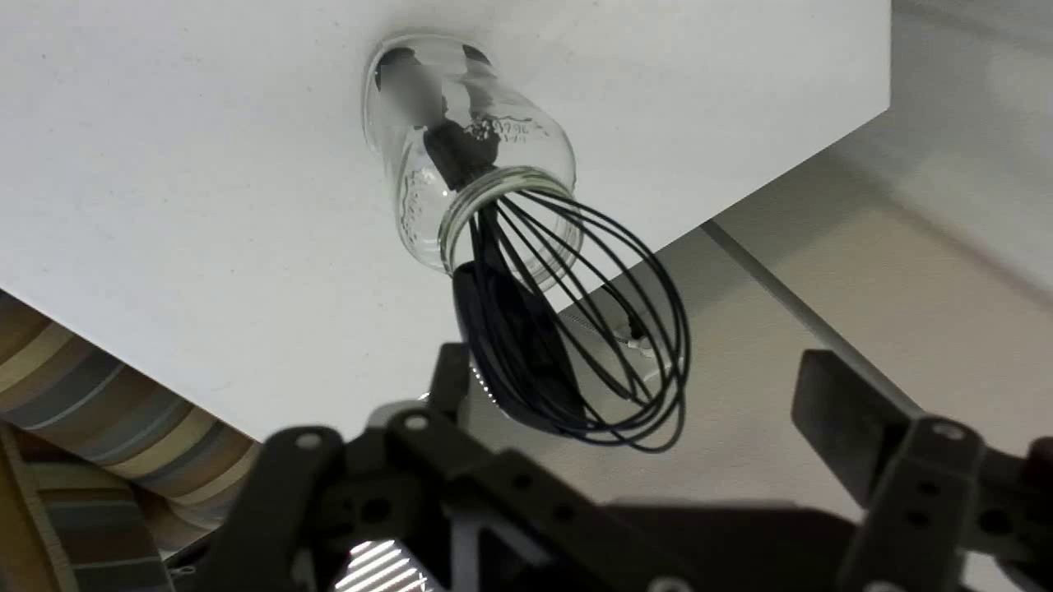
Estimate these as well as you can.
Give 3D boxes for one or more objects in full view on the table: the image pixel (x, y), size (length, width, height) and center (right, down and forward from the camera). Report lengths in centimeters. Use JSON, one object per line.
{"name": "clear glass jar", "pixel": [419, 87], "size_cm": [8.2, 4.1, 17.4], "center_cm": [-3.7, -8.3, 30.1]}

